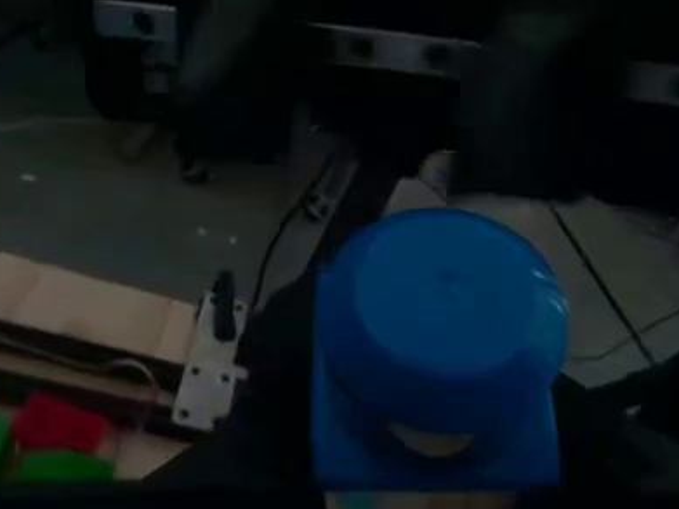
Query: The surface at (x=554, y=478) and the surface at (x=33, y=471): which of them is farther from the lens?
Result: The surface at (x=33, y=471)
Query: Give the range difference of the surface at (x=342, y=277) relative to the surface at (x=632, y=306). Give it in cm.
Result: -288.1cm
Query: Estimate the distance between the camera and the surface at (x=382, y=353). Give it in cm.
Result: 5.4cm
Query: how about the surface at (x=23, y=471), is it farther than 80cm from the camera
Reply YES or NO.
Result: NO
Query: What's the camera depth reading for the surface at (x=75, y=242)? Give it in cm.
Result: 195.4cm
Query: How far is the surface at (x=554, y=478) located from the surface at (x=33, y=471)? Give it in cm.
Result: 41.7cm
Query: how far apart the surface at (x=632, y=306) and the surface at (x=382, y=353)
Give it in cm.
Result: 330.6cm
